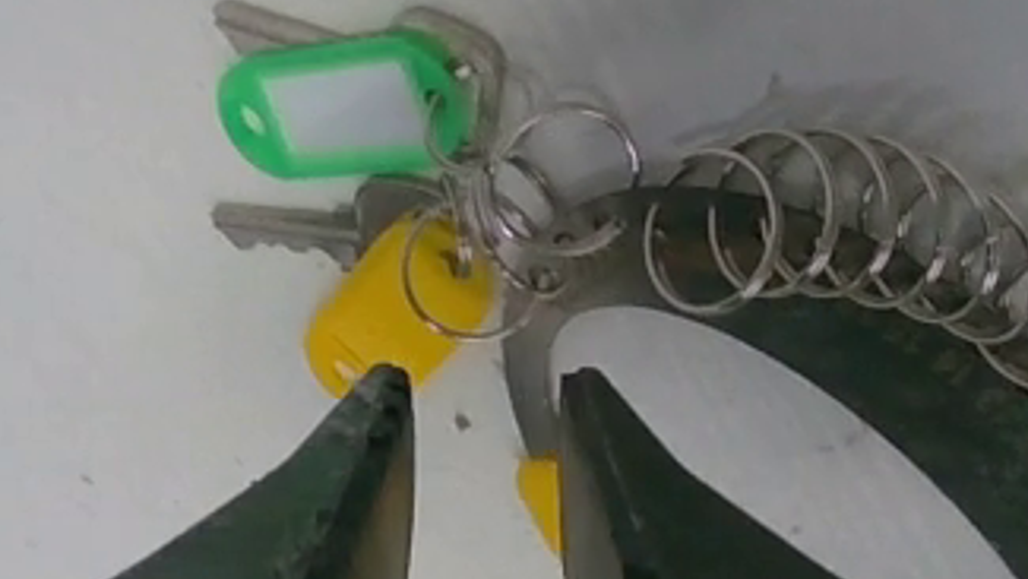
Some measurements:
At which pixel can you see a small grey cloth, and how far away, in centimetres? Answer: I'd need a view that shows the small grey cloth, and this one doesn't.
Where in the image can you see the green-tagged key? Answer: <340, 102>
